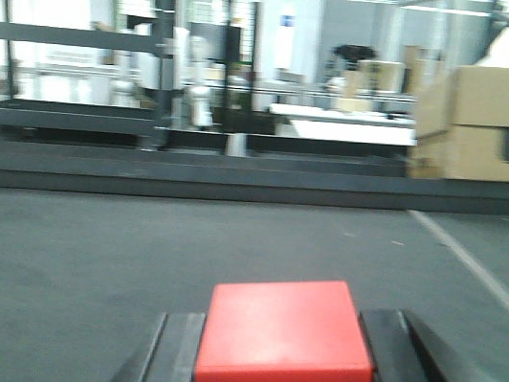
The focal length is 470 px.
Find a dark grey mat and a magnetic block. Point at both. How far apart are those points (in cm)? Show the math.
Dark grey mat: pixel (116, 269), depth ≈ 74.2 cm
Magnetic block: pixel (282, 368), depth ≈ 8.9 cm
Offset in the image plane ≈ 25.9 cm
Depth offset = 74.2 − 8.9 = 65.3 cm
Distance = √(offset in the image plane² + depth offset²) = √(25.9² + 65.3²) = 70.2 cm
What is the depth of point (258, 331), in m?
0.099
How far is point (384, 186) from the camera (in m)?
1.102
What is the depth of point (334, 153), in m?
2.024
